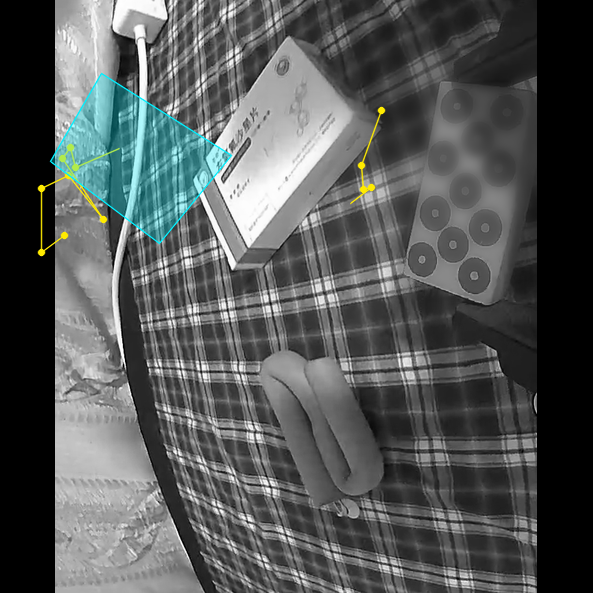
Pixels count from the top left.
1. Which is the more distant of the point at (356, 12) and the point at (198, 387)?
point at (198, 387)
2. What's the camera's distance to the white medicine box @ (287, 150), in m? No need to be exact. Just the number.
0.18
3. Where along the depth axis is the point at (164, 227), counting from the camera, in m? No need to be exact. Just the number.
0.31
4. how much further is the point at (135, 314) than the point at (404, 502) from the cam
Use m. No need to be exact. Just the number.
0.18
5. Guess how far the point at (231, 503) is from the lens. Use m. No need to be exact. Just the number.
0.28
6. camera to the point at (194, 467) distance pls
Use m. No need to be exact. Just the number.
0.31
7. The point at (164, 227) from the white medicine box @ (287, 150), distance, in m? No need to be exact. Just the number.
0.16
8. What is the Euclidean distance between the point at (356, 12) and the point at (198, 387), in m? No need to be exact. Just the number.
0.25
